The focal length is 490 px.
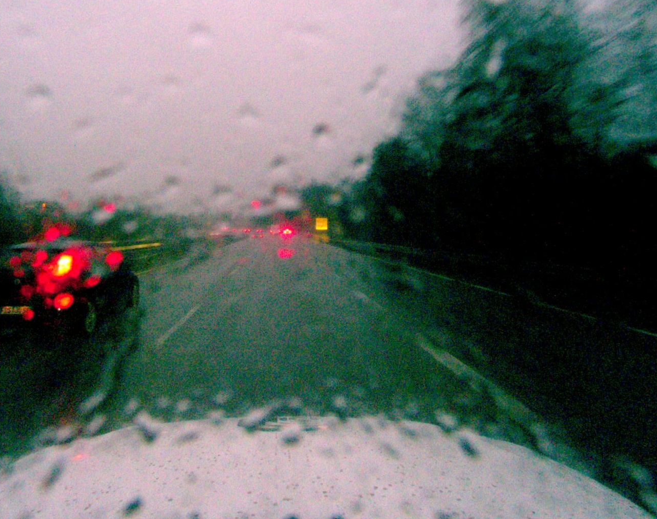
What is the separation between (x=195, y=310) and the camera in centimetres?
973

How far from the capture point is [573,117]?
63.0ft

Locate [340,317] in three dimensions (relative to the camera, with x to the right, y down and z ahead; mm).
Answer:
(177, 1014, 8973)

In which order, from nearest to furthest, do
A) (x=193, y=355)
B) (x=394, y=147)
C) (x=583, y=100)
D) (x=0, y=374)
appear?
(x=0, y=374) → (x=193, y=355) → (x=583, y=100) → (x=394, y=147)

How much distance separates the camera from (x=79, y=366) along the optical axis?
5618 mm

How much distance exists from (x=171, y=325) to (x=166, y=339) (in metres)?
1.03

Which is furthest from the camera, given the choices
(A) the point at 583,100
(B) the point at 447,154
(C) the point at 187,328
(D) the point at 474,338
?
(B) the point at 447,154

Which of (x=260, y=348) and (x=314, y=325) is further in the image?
(x=314, y=325)

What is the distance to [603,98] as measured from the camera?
19243 mm

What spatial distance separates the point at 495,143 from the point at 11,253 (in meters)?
20.6

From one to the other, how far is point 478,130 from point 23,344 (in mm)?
21867

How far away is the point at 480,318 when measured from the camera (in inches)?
345

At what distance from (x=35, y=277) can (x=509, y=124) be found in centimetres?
1853

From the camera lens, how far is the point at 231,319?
874 cm

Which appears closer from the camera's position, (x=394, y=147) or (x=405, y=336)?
(x=405, y=336)

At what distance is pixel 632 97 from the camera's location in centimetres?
1898

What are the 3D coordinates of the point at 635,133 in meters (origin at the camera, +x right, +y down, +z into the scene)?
(11.41, -4.70, 19.81)

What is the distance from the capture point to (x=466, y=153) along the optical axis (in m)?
25.1

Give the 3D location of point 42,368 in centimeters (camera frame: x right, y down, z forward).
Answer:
(-324, 122, 533)

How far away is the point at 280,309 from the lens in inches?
394

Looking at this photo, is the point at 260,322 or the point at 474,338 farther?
the point at 260,322

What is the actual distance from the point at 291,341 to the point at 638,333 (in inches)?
219

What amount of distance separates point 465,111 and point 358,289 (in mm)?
11480
